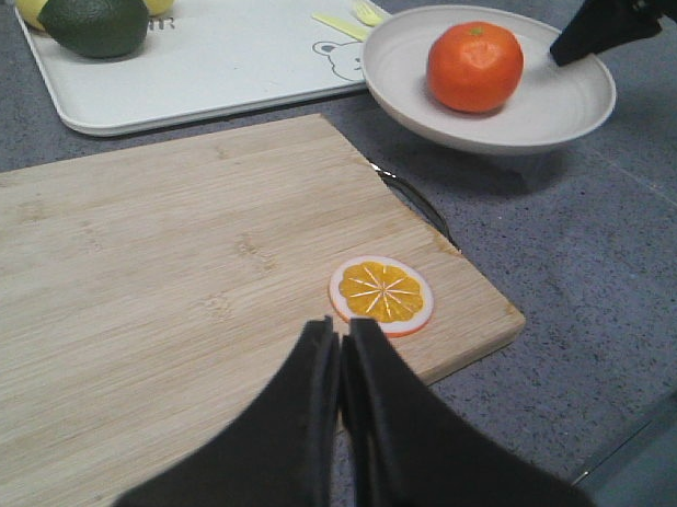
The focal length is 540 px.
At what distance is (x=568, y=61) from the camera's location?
0.44 m

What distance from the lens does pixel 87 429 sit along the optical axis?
0.23 metres

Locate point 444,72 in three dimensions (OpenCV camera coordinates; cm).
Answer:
(8.0, -13.6, 40.0)

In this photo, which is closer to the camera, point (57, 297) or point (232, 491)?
point (232, 491)

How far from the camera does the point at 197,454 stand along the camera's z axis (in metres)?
0.07

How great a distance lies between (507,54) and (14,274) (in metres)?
0.35

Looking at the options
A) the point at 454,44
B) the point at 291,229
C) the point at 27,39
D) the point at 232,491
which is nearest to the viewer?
the point at 232,491

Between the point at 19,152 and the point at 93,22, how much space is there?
13.8cm

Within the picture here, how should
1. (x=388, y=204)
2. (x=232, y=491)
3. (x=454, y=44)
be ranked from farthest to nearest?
(x=454, y=44)
(x=388, y=204)
(x=232, y=491)

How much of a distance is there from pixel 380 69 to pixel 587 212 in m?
0.20

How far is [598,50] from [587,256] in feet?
0.60

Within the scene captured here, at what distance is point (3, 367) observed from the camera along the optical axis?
24.8 cm

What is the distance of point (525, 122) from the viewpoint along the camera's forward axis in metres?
0.42

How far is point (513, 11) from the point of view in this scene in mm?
718

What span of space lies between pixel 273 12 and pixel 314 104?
0.20m

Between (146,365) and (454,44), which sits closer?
(146,365)

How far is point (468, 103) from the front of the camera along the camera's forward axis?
40.6 cm

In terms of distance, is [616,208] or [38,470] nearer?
[38,470]

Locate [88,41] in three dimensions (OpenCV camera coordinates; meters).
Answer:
(-0.213, -0.181, 0.455)

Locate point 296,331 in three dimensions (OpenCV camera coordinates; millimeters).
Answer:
(-22, 40, 281)

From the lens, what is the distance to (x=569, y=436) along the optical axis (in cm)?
27.3

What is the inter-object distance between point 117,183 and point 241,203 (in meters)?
0.08

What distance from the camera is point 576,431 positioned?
27.6 cm
